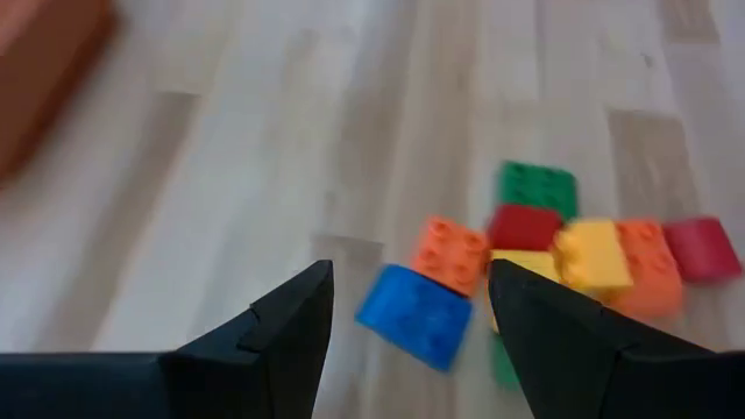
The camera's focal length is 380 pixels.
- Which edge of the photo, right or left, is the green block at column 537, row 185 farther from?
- left
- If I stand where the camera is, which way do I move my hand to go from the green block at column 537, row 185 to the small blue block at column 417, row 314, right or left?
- left
